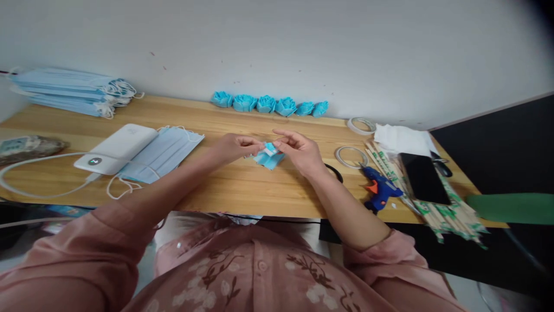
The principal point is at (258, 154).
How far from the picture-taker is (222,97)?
38.1 centimetres

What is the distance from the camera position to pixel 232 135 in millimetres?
248

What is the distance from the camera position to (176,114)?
37.5 cm

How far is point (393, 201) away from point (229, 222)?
1.490ft

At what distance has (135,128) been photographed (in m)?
0.300

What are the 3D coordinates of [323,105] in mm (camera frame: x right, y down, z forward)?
(194, -195, 405)

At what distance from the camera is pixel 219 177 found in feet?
0.979

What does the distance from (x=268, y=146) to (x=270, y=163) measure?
0.069 metres

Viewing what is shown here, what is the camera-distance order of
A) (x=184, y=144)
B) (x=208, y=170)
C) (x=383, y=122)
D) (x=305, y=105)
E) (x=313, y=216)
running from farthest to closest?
(x=383, y=122) > (x=305, y=105) > (x=184, y=144) > (x=313, y=216) > (x=208, y=170)

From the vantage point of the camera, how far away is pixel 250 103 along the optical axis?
398 mm

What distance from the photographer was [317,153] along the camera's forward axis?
0.248 m

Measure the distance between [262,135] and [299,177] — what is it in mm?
176

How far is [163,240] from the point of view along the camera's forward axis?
37.1 centimetres

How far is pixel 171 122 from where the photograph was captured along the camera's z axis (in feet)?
1.170

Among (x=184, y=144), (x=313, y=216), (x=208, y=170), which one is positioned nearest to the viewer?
(x=208, y=170)

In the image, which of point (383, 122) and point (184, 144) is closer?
point (184, 144)

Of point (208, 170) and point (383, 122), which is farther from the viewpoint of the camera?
point (383, 122)

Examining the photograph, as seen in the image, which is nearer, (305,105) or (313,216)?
(313,216)

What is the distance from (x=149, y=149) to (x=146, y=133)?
0.049 meters

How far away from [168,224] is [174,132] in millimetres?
341

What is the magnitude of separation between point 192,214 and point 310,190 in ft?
1.212

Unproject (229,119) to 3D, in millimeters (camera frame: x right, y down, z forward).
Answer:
(-83, -137, 389)

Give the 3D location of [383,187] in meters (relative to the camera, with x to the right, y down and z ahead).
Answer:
(0.285, 0.096, 0.311)
